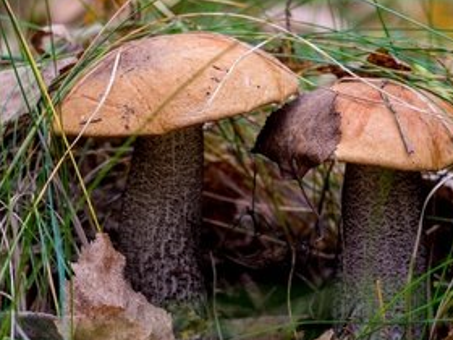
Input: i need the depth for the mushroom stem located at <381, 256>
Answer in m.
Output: 0.621 metres
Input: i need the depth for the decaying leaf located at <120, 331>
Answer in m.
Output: 0.567 metres
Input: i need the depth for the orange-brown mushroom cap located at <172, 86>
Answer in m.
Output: 0.571 metres
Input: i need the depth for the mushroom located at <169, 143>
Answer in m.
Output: 0.629 metres
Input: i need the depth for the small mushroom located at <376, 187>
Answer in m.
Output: 0.618 metres
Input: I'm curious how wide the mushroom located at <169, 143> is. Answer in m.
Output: 0.084 metres
